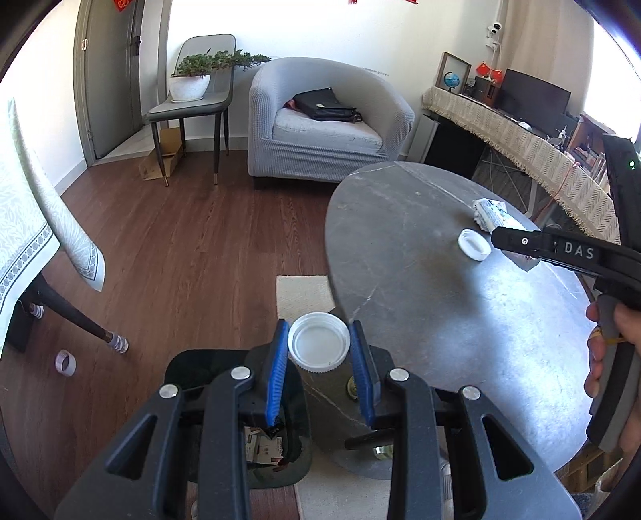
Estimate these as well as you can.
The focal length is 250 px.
What depth does the camera see point column 263, row 217 at? (in millimetres) Answer in a sentence.
Point column 263, row 217 appears at a camera distance of 1024 mm.
distance camera point column 511, row 196
(in millimetres) Answer in a sentence.
Relative to the camera, point column 511, row 196 sits at a depth of 1158 mm.
Find which of point column 318, row 148 and point column 466, row 201 lies farther from the camera. Answer in a sentence.
Given point column 318, row 148 and point column 466, row 201, the farther one from the lens is point column 318, row 148.
Point column 461, row 395 closer than point column 132, row 405?
yes
Tell me the distance from the viewpoint to point column 480, row 393. (in millimetres) Answer in a sentence.
From where the picture was taken, point column 480, row 393 is about 62 mm away.
How far do you reckon point column 511, row 196 is from point column 263, row 217? (in millimetres) Reply in plain English.
Straight-line distance, point column 511, row 196 to point column 263, row 217: 1486 mm.
Find the real distance, not the image one, between point column 480, row 393 and point column 461, row 395. (in millimetres) Answer in a sentence.
Point column 461, row 395 lies at a distance from point column 480, row 393 of about 8 mm.
If you measured straight from point column 466, row 201 to point column 318, row 148 with a ruler, what would you get? (in millimetres) Answer in a sentence.
The segment joining point column 466, row 201 and point column 318, row 148 has a length of 774 mm.
